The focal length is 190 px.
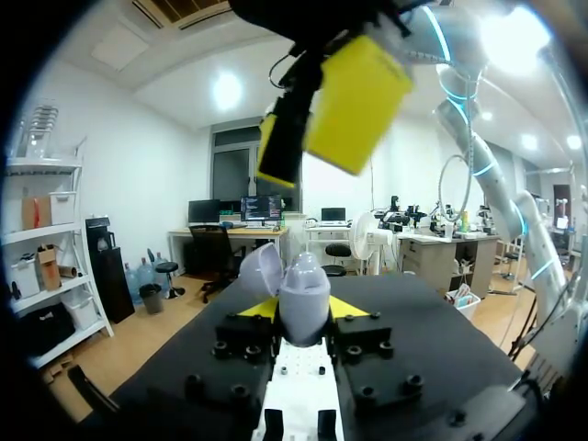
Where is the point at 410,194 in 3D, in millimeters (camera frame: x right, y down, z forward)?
(1632, -460, 2592)

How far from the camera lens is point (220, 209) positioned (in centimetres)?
318.1

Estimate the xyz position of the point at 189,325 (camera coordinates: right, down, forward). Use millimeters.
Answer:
(-263, 236, 350)

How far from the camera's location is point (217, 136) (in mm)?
3064

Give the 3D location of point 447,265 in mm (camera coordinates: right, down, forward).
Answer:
(1179, 336, 1221)

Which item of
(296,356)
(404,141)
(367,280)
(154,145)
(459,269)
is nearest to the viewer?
(296,356)

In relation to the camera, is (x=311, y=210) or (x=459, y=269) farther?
(x=311, y=210)

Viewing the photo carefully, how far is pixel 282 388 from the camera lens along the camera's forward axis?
20.6 cm

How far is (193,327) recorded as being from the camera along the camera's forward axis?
0.345m

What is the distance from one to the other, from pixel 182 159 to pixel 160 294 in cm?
211.4

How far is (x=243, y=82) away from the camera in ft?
5.765

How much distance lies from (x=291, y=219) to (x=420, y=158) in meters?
2.232

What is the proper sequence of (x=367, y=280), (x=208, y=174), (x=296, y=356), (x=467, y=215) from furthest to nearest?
(x=208, y=174)
(x=467, y=215)
(x=367, y=280)
(x=296, y=356)

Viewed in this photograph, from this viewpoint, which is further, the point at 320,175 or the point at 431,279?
the point at 320,175

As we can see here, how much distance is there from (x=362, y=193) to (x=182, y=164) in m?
2.873

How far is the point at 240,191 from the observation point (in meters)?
3.121

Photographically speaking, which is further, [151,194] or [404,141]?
[404,141]

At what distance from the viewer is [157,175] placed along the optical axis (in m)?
2.037

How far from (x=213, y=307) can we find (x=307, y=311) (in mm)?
489

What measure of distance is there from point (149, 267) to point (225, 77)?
2.337 meters

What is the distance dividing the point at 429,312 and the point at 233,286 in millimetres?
601

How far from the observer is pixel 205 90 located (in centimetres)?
174.8

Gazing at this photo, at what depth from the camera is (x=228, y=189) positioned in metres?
3.143
